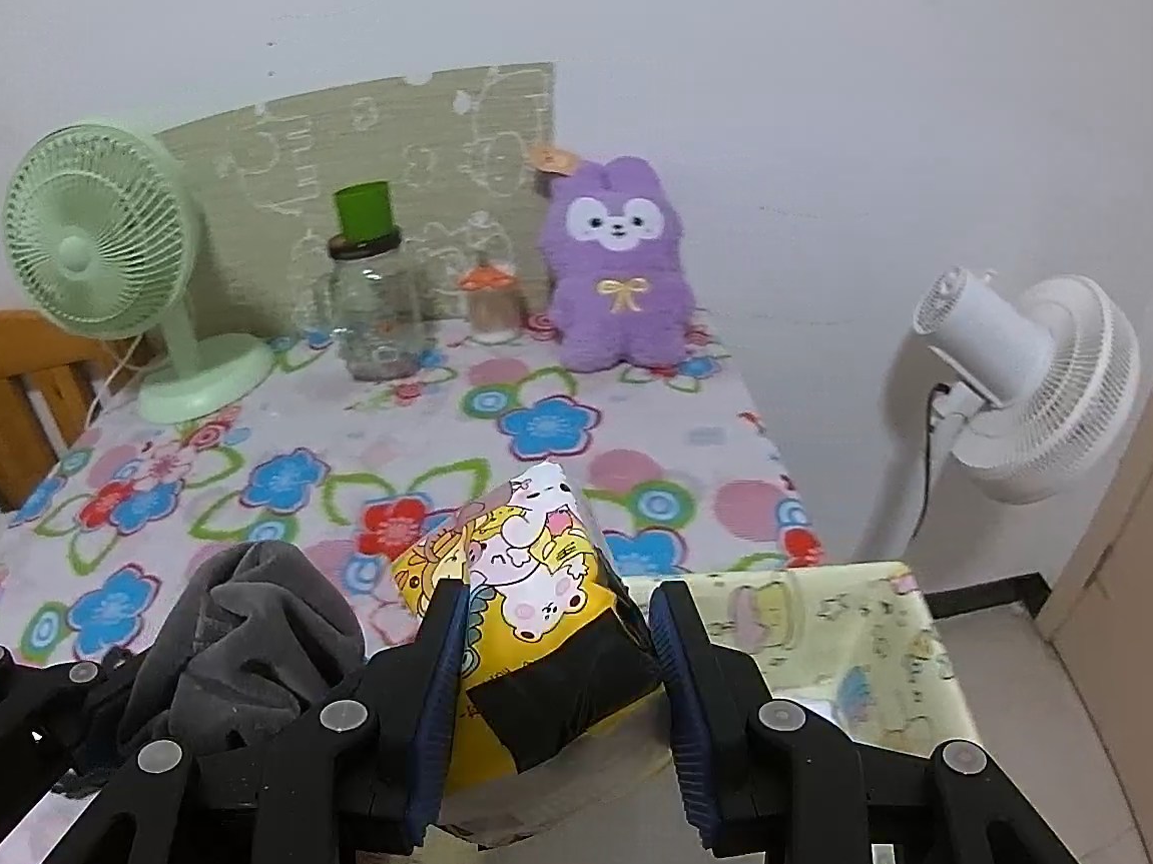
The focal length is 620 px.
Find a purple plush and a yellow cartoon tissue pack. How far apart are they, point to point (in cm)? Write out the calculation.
Purple plush: pixel (613, 229), depth ≈ 54.8 cm
Yellow cartoon tissue pack: pixel (563, 704), depth ≈ 9.2 cm
Difference in the image plane ≈ 24.5 cm
Depth difference = 54.8 - 9.2 = 45.6 cm
Total distance = √(difference in the image plane² + depth difference²) = √(24.5² + 45.6²) = 51.8 cm
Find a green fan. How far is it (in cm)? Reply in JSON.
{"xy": [101, 220], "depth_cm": 38.3}
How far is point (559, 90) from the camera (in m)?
0.56
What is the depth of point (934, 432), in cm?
61.9
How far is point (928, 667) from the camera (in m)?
0.19
